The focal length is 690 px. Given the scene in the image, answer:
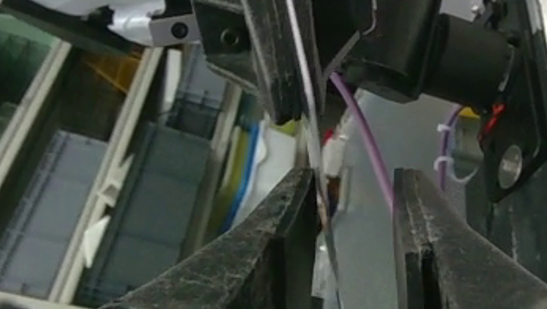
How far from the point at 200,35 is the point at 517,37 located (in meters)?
0.326

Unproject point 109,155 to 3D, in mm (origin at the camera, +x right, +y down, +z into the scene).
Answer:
(-520, -3, 2350)

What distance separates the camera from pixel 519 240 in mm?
425

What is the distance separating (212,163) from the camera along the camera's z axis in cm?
234.7

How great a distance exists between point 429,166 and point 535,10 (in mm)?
186

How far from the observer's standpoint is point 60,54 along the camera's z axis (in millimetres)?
2607

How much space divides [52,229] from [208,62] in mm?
2089

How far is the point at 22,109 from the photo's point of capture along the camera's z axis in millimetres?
2404

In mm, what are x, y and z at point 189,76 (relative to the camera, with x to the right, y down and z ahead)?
(-298, -293, 2603)

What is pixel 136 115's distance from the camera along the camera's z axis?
8.083 ft

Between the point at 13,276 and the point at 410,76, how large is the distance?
187.9 cm

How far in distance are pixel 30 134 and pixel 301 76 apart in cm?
236.1

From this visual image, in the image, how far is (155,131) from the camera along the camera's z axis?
2.386 m

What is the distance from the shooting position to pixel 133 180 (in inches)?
88.92

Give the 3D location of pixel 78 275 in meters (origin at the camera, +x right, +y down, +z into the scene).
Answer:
(-0.536, 0.334, 2.075)

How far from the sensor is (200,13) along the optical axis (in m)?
0.230

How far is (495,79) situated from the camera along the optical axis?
0.473m
